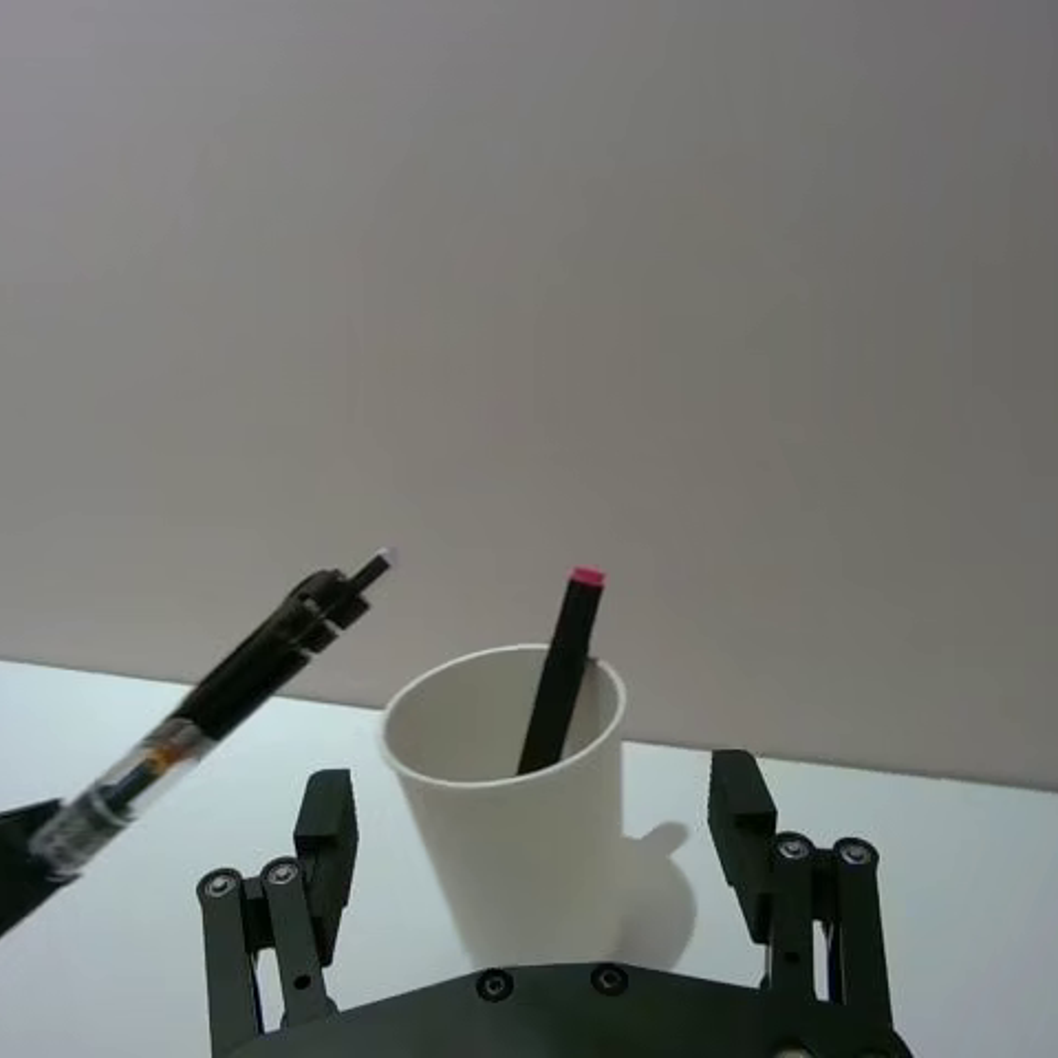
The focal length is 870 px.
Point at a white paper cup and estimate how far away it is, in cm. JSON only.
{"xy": [525, 847], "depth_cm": 28.0}
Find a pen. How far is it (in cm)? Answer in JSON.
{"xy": [325, 605], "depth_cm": 18.1}
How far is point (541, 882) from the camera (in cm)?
28.8
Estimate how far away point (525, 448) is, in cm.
41.6
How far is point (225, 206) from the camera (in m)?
0.424
